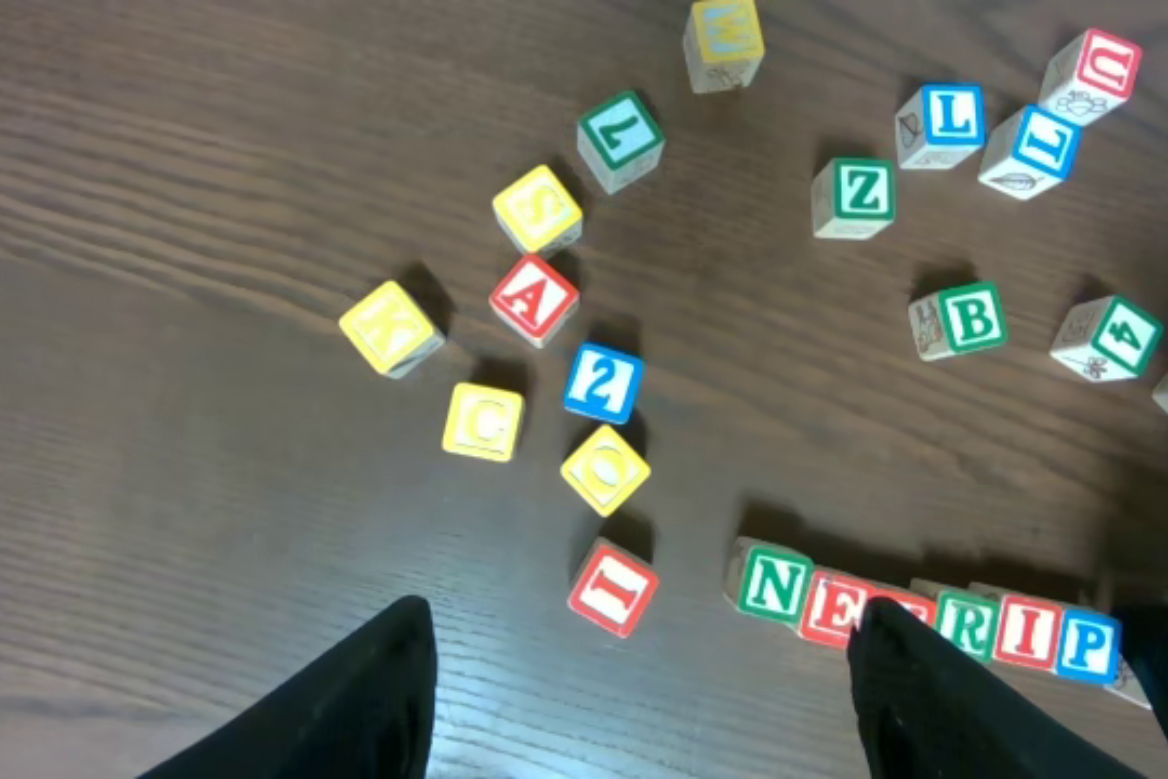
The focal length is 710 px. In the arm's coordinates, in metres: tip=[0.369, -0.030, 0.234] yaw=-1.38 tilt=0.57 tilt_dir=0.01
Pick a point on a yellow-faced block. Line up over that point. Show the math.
Yellow-faced block: at (606, 472)
Spot straight below the gripper: (576, 513)
Offset right in the image ~ 0.011 m
Offset up in the image ~ 0.020 m
Image right, in the arm's axes = (cos(yaw), sin(yaw)) = (cos(-1.38), sin(-1.38)) = (0.190, -0.982)
Image up, in the arm's axes = (-sin(yaw), cos(yaw)) = (0.982, 0.190)
Move = offset right * image right + offset up * image up = 0.011 * (0.190, -0.982) + 0.020 * (0.982, 0.190) = (0.022, -0.007) m
Goal = tip + move = (0.369, -0.030) + (0.022, -0.007) = (0.391, -0.037) m
Length of the move = sqrt(0.022**2 + (-0.007)**2) = 0.023 m
Lined up before moving (within 0.02 m)? 0.023 >= 0.02, so no
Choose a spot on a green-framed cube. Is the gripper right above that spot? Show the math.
Green-framed cube: at (621, 141)
Spot straight below the gripper: (576, 513)
Offset right in the image ~ 0.015 m
Offset up in the image ~ 0.169 m
Image right, in the arm's axes = (cos(yaw), sin(yaw)) = (cos(-1.38), sin(-1.38)) = (0.190, -0.982)
Image up, in the arm's axes = (-sin(yaw), cos(yaw)) = (0.982, 0.190)
Move = offset right * image right + offset up * image up = 0.015 * (0.190, -0.982) + 0.169 * (0.982, 0.190) = (0.169, 0.017) m
Goal = tip + move = (0.369, -0.030) + (0.169, 0.017) = (0.538, -0.013) m
Length of the move = sqrt(0.169**2 + 0.017**2) = 0.170 m
Lined up (within 0.02 m)? 0.170 >= 0.02, so no
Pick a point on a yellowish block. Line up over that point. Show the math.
Yellowish block: at (535, 206)
Spot straight below the gripper: (576, 513)
Offset right in the image ~ -0.022 m
Offset up in the image ~ 0.137 m
Image right, in the arm's axes = (cos(yaw), sin(yaw)) = (cos(-1.38), sin(-1.38)) = (0.190, -0.982)
Image up, in the arm's axes = (-sin(yaw), cos(yaw)) = (0.982, 0.190)
Move = offset right * image right + offset up * image up = -0.022 * (0.190, -0.982) + 0.137 * (0.982, 0.190) = (0.130, 0.048) m
Goal = tip + move = (0.369, -0.030) + (0.130, 0.048) = (0.499, 0.018) m
Length of the move = sqrt(0.130**2 + 0.048**2) = 0.139 m
Lined up before moving (within 0.02 m)? 0.139 >= 0.02, so no
